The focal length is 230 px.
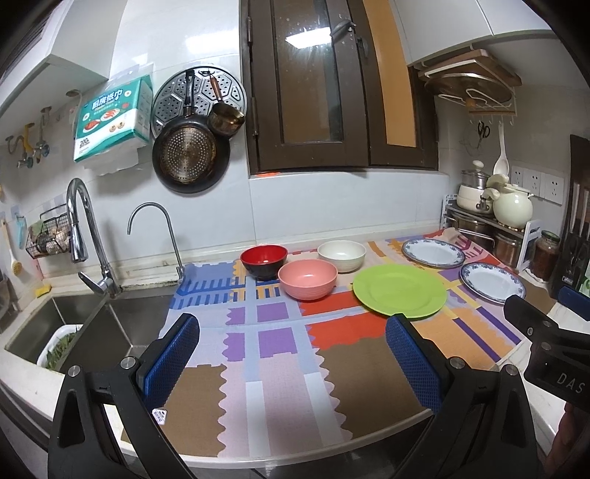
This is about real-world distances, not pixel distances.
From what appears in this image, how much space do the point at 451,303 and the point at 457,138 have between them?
2.257 ft

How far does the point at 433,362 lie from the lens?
65mm

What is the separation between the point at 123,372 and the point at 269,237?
2.053ft

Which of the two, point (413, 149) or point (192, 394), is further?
point (413, 149)

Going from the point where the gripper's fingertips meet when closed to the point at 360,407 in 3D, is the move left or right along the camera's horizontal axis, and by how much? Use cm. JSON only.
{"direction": "right", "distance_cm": 8.8}

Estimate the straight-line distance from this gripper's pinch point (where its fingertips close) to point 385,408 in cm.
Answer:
22.7

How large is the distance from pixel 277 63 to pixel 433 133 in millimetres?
649

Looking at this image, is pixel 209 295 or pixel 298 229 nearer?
pixel 209 295

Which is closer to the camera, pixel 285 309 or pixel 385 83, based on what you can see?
pixel 285 309

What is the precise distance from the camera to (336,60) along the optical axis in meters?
0.483

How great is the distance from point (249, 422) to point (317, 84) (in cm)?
81.1

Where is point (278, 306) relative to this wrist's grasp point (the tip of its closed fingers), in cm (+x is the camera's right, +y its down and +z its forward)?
(-2.8, 8.1, 32.9)

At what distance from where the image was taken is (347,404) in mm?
239

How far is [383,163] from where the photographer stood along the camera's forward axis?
2.338 ft

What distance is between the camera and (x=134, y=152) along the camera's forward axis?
44.9 centimetres

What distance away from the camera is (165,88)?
44.2 centimetres

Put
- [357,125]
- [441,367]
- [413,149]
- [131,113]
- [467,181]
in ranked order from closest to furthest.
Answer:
[441,367] < [131,113] < [357,125] < [467,181] < [413,149]

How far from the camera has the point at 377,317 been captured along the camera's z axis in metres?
0.399

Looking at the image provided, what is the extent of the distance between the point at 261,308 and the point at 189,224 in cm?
34.7

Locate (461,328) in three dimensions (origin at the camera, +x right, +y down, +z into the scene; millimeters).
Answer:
(317, 147, 319)

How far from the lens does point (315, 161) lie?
62.4 cm

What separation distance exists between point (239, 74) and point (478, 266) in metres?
0.871

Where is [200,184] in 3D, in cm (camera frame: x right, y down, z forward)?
(-24.7, -17.9, 55.8)

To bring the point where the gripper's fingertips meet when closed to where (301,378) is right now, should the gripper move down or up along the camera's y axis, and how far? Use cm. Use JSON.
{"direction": "down", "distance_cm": 14.9}

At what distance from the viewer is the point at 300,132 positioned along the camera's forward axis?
629mm

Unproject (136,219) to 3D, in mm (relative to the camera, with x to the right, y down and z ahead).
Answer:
(-481, -95, 573)

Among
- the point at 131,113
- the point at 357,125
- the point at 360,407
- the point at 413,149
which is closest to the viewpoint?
the point at 360,407
